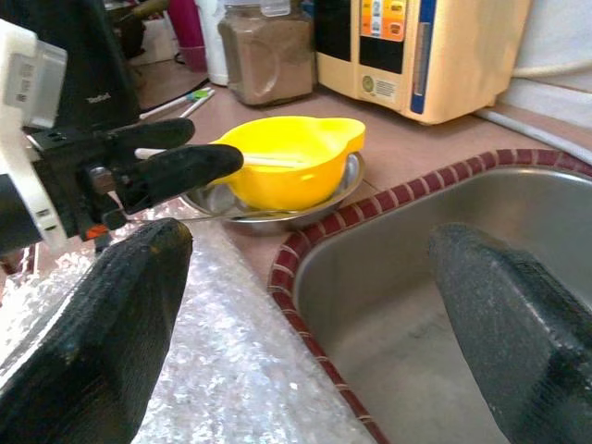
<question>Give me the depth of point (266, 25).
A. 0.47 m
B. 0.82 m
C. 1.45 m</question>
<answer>A</answer>
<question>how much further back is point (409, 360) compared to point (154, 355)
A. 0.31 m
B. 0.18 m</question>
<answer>A</answer>
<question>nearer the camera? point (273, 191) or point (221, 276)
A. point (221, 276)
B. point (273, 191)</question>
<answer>A</answer>
